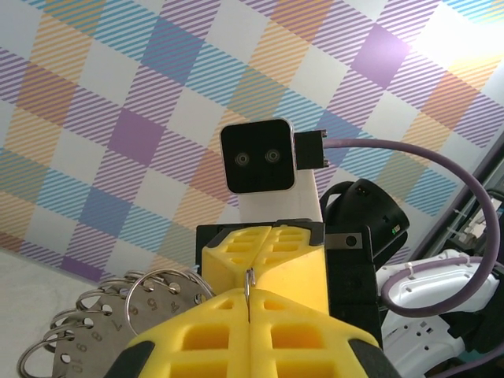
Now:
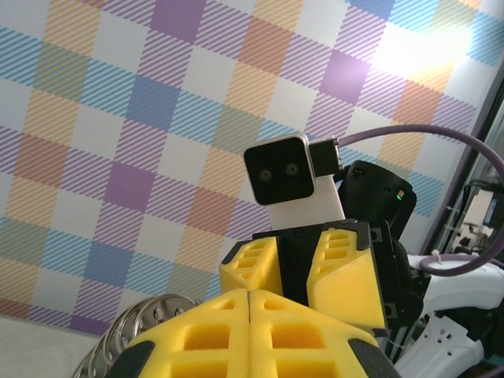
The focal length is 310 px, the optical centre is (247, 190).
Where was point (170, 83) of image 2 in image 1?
[193, 33]
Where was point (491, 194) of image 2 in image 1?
[499, 203]
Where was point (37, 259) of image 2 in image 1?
[33, 196]
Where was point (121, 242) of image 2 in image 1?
[121, 192]
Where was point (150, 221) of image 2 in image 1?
[152, 176]
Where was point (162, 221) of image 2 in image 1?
[165, 178]
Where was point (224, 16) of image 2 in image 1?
out of view
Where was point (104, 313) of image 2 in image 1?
[96, 258]
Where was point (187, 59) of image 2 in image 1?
[215, 8]
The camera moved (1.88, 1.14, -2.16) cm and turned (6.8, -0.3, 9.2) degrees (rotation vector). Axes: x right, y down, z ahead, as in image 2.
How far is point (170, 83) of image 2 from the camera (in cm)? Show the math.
Match in image 1: (193, 33)
Lens distortion: small
Without the rotation = (193, 33) rotated by (-6.8, 0.3, -9.2) degrees = (177, 87)
Disparity in x = 177 - 170 = 7 px, too small to triangulate
Estimated depth: about 60.2 cm
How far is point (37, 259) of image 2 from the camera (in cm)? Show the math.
Match in image 1: (33, 196)
Lens distortion: small
Without the rotation = (33, 196) rotated by (-6.8, 0.3, -9.2) degrees = (39, 267)
Disparity in y = 267 - 259 = 8 px, too small to triangulate
Estimated depth: about 63.9 cm
